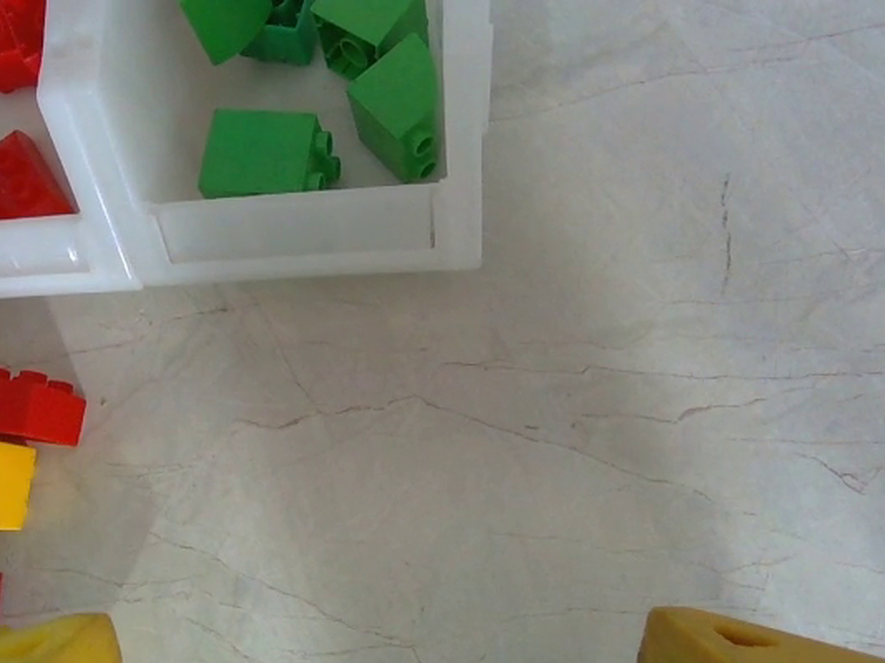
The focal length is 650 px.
### If you read the photo like a line of Hebrew text, does the red lego located at <7, 183> come before or after the middle?
After

### If the arm jogs its gripper a bit to the left in the camera image, does that move it away from or toward the red lego located at <7, 183>?
Toward

